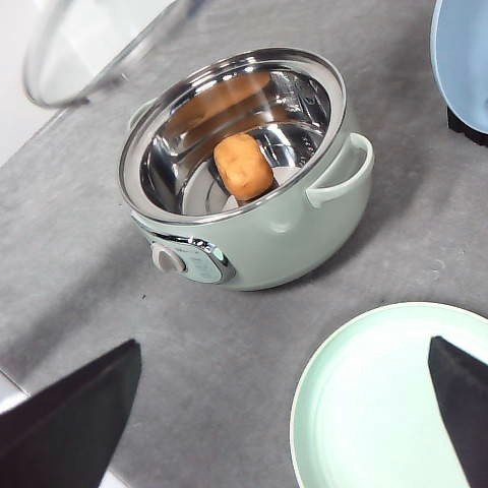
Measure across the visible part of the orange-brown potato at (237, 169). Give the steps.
True span ≈ 4.7 cm
Edge pixels: (222, 177), (263, 156)
Span in the image = √((263 - 222)² + (177 - 156)²) = 46 px
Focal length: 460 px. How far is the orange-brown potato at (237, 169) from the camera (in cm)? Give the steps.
Depth = focal length · true span / span in the image = 460 · 4.7 / 46 = 47.0 cm
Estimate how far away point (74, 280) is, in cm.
59.3
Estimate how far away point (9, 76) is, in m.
1.329
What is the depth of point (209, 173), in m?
0.544
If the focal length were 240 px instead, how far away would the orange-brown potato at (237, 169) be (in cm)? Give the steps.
Depth = focal length · true span / span in the image = 240 · 4.7 / 46 = 24.5 cm
